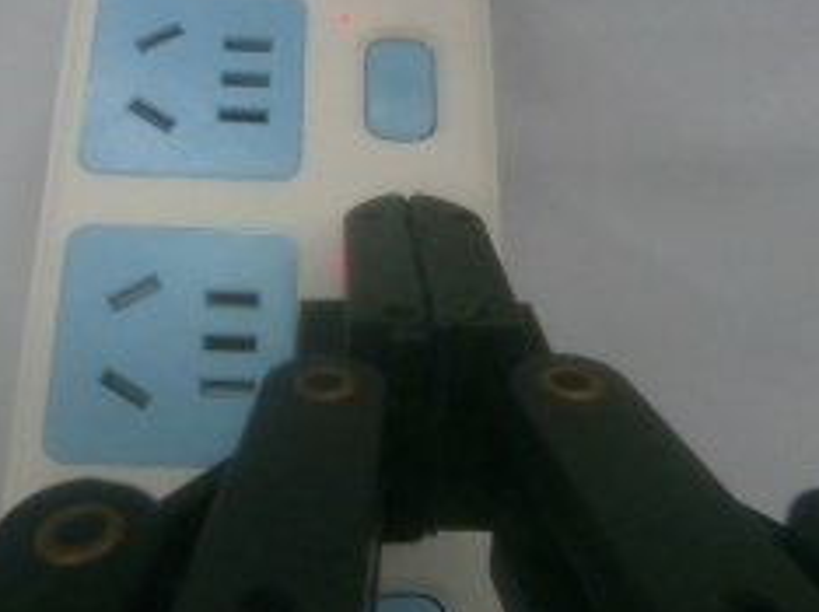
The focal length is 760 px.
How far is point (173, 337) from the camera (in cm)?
10.9
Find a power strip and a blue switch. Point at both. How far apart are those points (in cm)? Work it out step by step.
Power strip: pixel (194, 194), depth ≈ 11.6 cm
Blue switch: pixel (400, 89), depth ≈ 12.4 cm
Difference across the image ≈ 3.6 cm
Depth difference = 12.4 − 11.6 = 0.8 cm
Distance = √(difference across the image² + depth difference²) = √(3.6² + 0.8²) = 3.7 cm
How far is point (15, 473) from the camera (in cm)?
10.3
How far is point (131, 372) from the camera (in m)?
0.108
